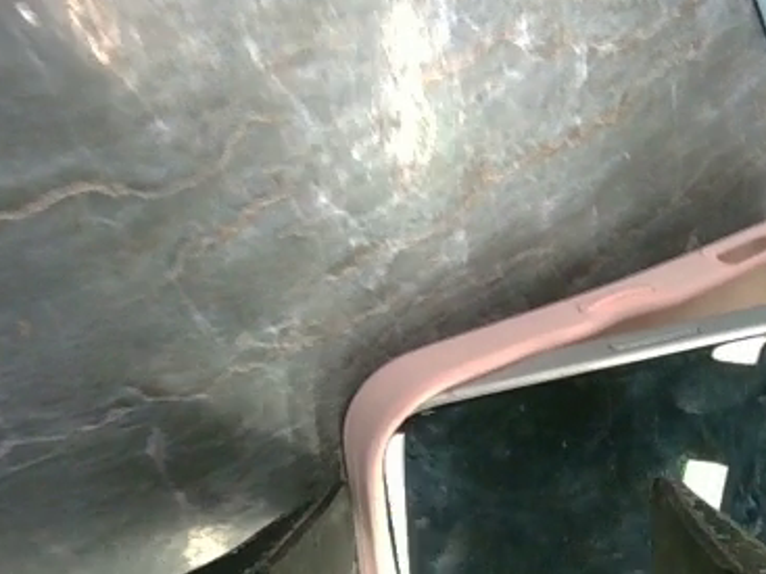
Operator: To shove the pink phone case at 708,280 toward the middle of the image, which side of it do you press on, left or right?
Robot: right
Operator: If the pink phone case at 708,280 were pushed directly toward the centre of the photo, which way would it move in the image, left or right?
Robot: left
